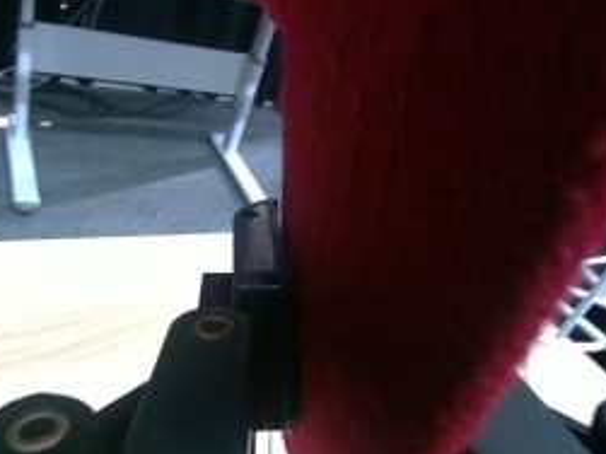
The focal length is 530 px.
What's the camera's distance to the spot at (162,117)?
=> approximately 208.5cm
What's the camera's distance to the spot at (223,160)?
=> approximately 196.6cm
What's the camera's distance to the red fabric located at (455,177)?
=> approximately 5.0cm
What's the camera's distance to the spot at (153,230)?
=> approximately 147.2cm
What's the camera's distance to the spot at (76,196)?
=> approximately 146.5cm
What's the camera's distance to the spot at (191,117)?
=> approximately 218.1cm
